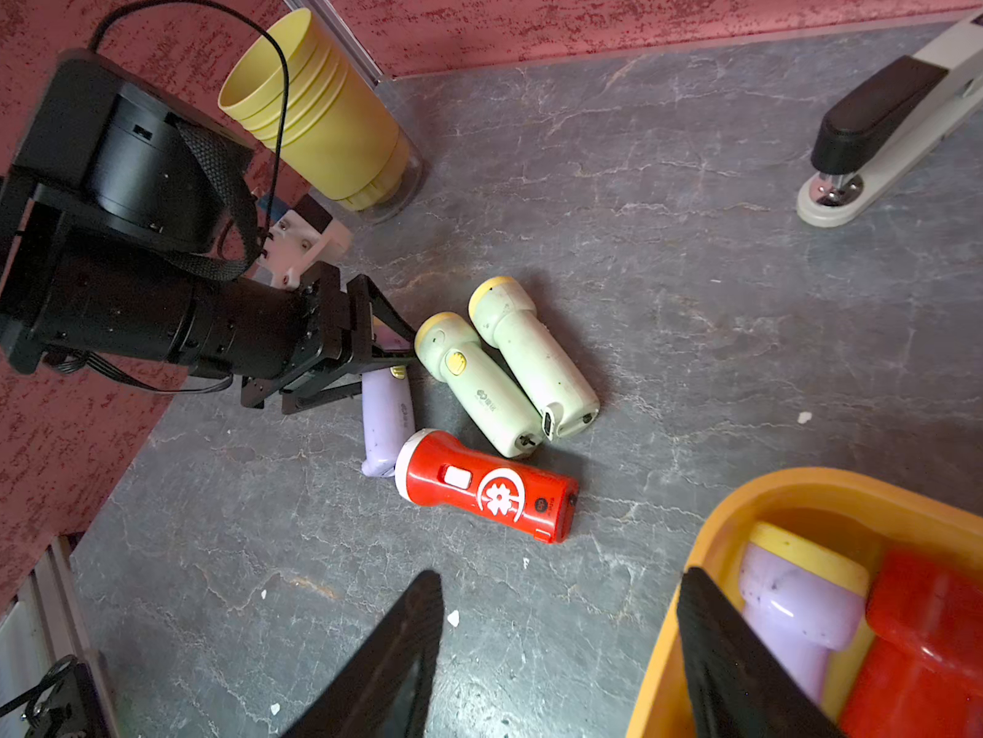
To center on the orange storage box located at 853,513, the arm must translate right.
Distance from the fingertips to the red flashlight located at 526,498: 15.0 cm.
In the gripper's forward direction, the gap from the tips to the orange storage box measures 6.5 cm.
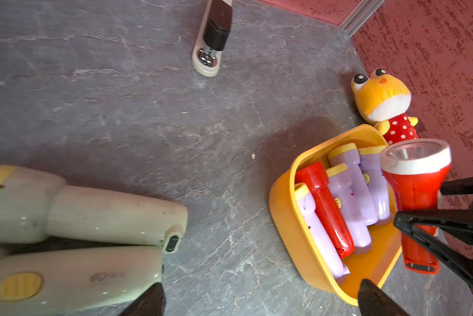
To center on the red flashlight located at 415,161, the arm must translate right.
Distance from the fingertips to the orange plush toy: 43.0 cm.
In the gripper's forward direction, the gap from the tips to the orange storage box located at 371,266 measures 11.6 cm.
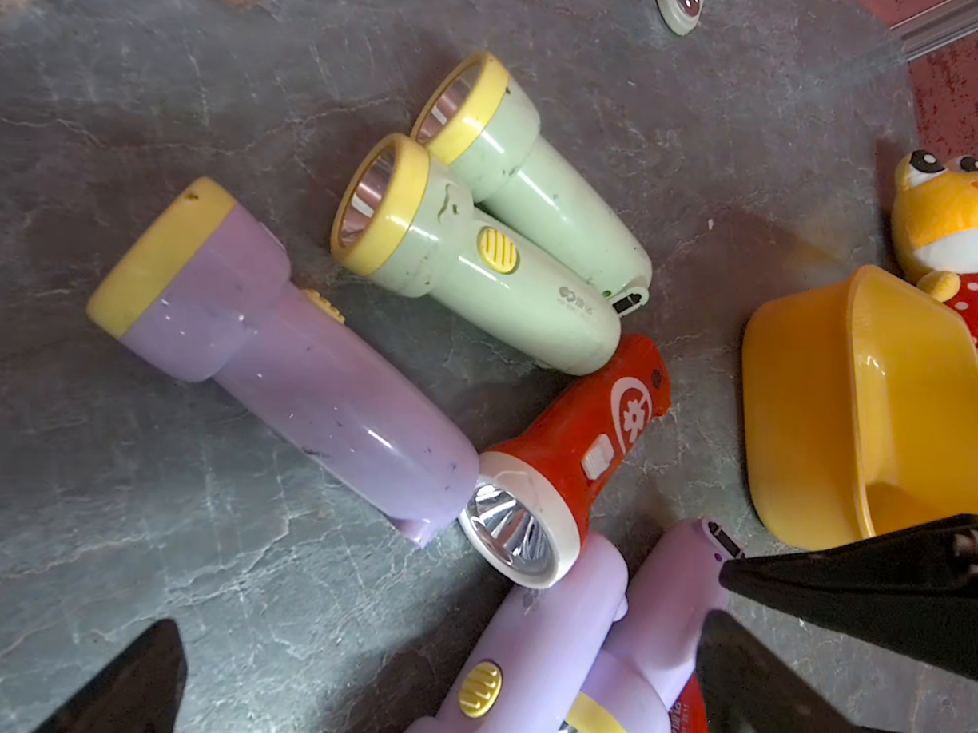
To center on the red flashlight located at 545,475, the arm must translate right.
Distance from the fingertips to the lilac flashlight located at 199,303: 8.9 cm.
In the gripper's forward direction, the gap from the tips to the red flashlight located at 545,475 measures 8.0 cm.
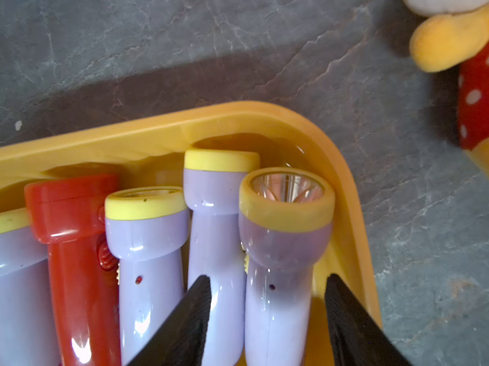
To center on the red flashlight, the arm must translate left.
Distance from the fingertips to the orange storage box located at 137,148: 9.7 cm.
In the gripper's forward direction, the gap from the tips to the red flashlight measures 3.9 cm.
